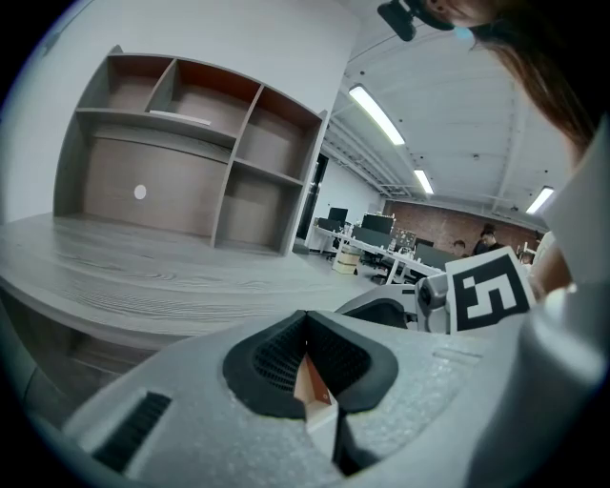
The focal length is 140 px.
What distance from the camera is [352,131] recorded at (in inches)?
93.25

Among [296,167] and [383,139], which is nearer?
[296,167]

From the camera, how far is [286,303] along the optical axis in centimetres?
24.9

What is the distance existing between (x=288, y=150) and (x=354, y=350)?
2.173 ft

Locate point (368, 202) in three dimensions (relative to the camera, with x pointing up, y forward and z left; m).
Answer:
(1.341, 4.675, -2.164)

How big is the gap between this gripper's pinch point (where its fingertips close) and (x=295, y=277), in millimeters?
270

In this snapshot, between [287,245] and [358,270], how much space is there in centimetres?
353.5

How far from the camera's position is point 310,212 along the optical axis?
3.865m

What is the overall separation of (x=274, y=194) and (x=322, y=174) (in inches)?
139.53

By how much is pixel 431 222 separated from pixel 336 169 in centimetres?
348.4

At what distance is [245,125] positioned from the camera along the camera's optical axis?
1.105 feet

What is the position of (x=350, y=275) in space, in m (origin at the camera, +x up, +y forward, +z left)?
(-0.759, 3.006, -0.963)

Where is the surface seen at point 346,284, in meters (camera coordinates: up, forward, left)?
(-0.784, 2.481, -0.730)

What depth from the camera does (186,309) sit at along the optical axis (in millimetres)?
151

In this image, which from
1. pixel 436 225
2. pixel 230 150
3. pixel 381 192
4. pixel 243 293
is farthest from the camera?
pixel 381 192

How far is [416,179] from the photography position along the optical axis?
3.284 m

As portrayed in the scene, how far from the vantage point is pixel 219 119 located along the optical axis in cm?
37.9

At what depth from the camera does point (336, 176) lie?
3868 mm

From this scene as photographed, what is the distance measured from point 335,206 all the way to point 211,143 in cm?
396.3

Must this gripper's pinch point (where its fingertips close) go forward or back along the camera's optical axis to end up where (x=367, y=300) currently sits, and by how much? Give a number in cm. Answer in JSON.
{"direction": "forward", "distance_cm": 5.1}

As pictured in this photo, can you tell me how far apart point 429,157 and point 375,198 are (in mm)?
2559

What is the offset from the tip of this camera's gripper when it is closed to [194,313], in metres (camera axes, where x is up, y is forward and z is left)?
(-0.043, 0.042, 0.156)

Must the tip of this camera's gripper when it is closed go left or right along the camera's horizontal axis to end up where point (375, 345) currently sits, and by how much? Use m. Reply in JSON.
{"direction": "right", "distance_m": 0.023}

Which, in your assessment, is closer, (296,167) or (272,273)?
(272,273)

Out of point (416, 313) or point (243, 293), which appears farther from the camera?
point (243, 293)

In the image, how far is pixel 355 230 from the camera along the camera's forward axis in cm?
271.8

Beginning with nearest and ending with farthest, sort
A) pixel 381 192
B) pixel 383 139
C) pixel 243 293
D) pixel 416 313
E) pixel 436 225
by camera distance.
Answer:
pixel 416 313
pixel 243 293
pixel 383 139
pixel 436 225
pixel 381 192
